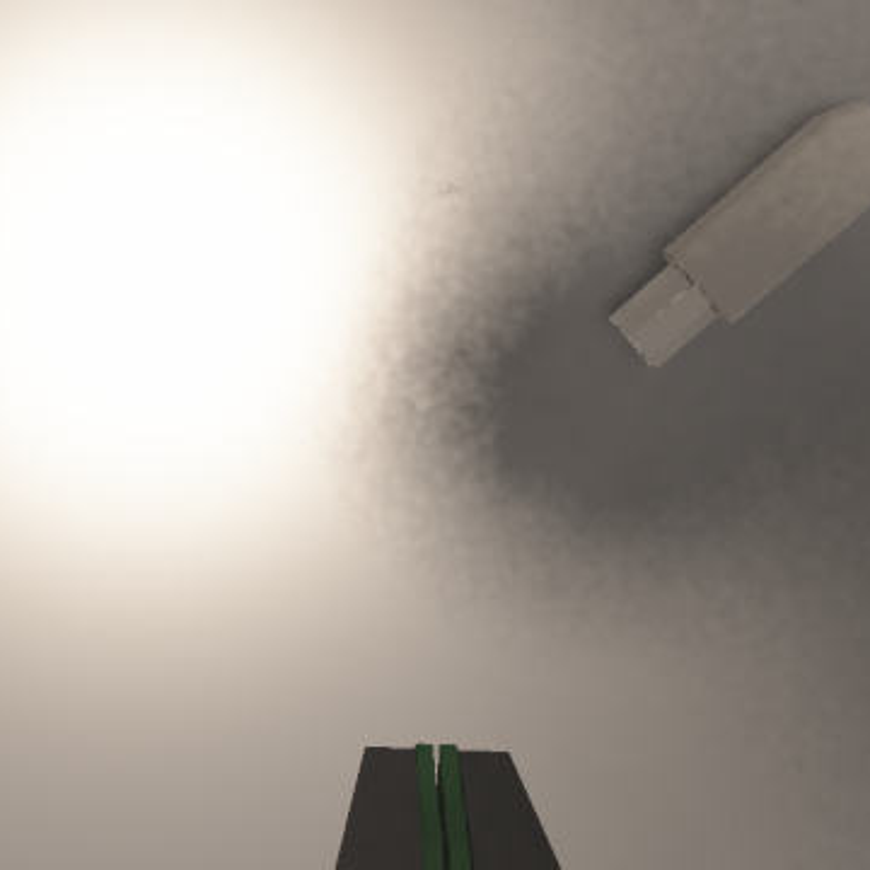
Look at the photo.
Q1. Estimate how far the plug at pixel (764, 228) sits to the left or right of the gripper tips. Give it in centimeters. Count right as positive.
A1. 6.1

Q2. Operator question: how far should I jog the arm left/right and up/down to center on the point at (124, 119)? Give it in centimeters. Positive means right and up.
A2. [-5.4, 8.0]

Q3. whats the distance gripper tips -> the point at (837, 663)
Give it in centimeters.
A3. 13.2

